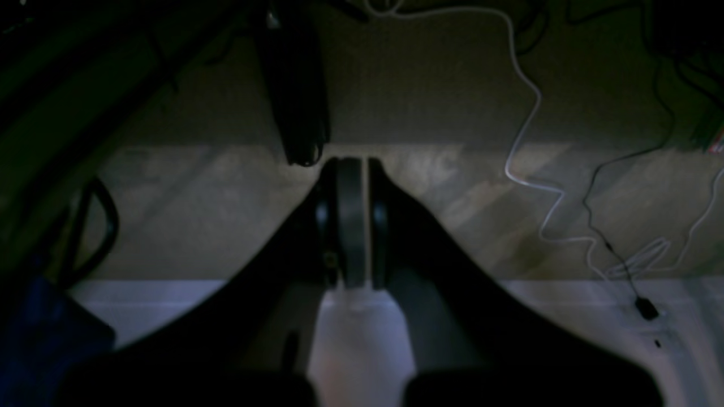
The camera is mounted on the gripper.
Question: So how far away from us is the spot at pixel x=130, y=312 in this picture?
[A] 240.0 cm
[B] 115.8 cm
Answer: [B] 115.8 cm

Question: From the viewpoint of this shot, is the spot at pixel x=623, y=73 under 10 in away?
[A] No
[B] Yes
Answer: [A] No

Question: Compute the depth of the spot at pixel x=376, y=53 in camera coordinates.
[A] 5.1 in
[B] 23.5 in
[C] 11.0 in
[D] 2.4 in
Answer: [B] 23.5 in

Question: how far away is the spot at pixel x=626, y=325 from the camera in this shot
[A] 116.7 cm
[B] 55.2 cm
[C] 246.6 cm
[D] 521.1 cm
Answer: [A] 116.7 cm

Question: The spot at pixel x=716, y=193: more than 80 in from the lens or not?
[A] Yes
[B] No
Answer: [B] No

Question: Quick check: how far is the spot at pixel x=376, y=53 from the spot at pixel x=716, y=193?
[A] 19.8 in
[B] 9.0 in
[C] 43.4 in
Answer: [C] 43.4 in

